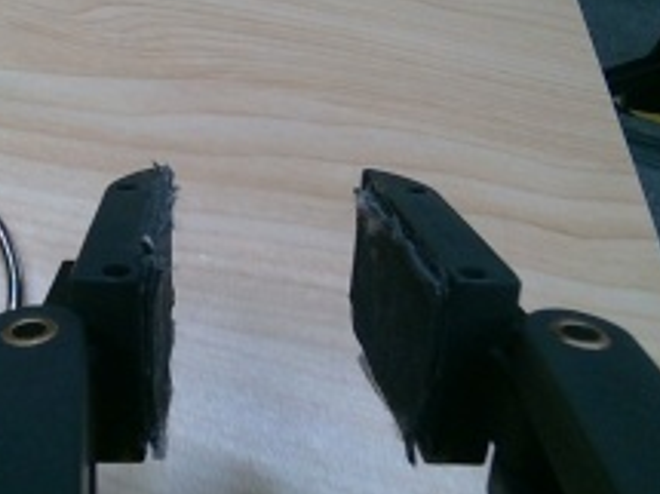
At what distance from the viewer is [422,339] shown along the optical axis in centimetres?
8.2

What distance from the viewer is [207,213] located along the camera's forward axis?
0.543 ft

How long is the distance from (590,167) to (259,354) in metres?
0.126

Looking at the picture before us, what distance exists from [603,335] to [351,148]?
0.415 ft

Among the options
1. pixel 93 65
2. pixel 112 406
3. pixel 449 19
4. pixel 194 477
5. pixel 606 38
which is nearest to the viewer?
pixel 112 406

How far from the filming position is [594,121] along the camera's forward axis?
0.764 ft

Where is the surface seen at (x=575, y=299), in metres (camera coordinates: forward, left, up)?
(0.181, -0.060, -0.013)

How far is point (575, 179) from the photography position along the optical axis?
21.1 cm

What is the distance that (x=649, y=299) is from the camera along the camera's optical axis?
0.188 metres

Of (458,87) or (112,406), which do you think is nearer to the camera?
(112,406)

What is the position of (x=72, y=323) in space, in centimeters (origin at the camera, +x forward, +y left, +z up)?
(6.8, 2.7, -0.8)

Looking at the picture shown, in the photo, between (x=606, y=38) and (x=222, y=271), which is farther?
(x=606, y=38)

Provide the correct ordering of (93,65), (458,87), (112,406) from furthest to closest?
1. (458,87)
2. (93,65)
3. (112,406)

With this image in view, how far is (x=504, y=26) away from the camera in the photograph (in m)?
0.259

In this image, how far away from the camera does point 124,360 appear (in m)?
0.073

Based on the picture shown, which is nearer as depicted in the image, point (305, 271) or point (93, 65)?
point (305, 271)

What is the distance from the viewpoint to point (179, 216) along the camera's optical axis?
0.162 m

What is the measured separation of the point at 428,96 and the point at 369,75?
0.065 feet

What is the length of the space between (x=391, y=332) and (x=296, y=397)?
5.6 centimetres

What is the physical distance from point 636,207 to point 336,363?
112 millimetres

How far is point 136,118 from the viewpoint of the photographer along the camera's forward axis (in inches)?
7.05

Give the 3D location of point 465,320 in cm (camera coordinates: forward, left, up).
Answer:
(7.8, -1.4, -0.8)

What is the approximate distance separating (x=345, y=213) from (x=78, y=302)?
0.113m
